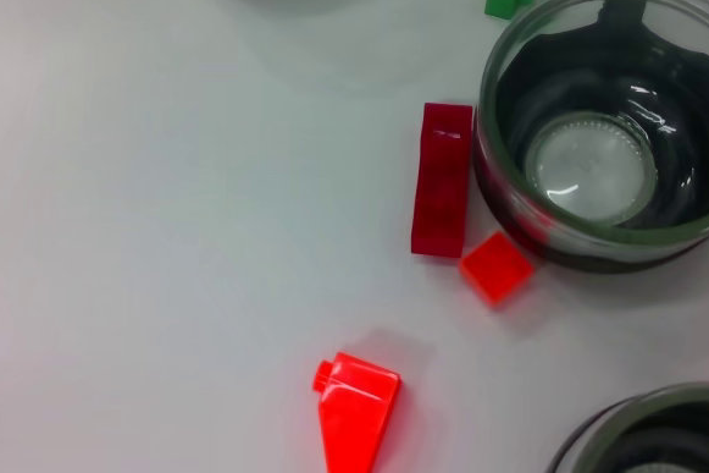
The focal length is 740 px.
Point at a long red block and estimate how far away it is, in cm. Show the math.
Pixel: (359, 390)
Edges: (319, 407), (385, 429)
Size in the image = sqrt((385 - 319)**2 + (429 - 407)**2) = 70 px
Real size ~ 1.9 cm
Depth = focal length * real size / size in the image = 740 * 1.9 / 70 = 20.1 cm
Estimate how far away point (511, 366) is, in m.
0.217
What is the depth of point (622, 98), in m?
0.234
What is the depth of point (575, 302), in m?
0.222
